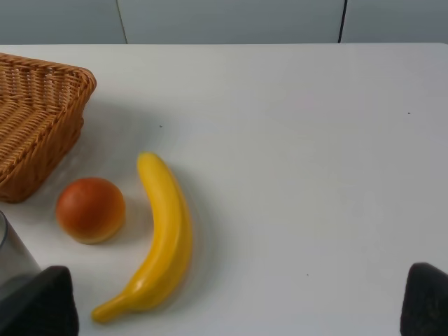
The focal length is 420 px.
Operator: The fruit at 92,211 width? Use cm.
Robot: about 7 cm
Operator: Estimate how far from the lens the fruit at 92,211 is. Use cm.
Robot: about 40 cm
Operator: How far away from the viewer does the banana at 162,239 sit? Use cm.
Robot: about 39 cm
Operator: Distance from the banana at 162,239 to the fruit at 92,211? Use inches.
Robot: about 3 in
